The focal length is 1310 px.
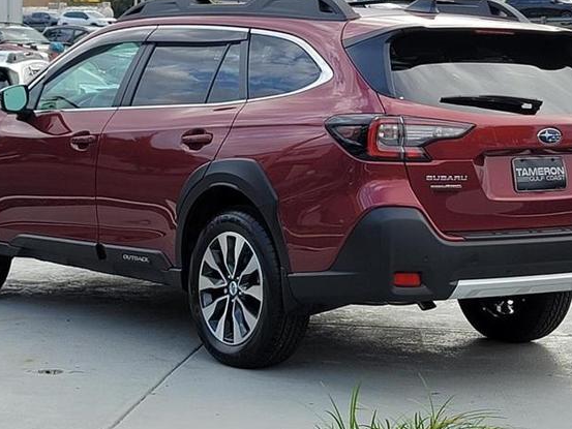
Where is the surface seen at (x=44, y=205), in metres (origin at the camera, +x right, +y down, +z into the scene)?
(-1.44, -0.06, 7.87)

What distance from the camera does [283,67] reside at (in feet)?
21.9

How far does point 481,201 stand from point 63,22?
2455 inches

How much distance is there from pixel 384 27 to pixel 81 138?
2122 millimetres

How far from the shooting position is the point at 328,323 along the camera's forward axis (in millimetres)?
8066

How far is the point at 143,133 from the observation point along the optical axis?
282 inches

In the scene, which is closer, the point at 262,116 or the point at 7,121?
the point at 262,116

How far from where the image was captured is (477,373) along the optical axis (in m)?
6.76

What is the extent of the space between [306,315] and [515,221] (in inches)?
44.5

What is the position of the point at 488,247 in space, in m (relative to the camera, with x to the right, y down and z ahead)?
(0.94, 0.15, 6.08)

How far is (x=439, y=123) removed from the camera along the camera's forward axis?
237 inches

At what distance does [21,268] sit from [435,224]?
15.7 ft

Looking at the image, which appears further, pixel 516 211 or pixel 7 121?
pixel 7 121

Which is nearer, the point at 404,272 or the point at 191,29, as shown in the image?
the point at 404,272

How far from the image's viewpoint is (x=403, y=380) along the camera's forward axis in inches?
259

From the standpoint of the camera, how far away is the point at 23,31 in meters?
43.5

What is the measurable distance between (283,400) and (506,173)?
1.49 metres

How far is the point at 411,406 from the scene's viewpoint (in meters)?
6.06

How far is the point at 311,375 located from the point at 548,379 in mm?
1194

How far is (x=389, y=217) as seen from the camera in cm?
591

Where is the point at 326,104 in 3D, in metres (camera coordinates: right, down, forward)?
(0.19, -0.52, 6.24)
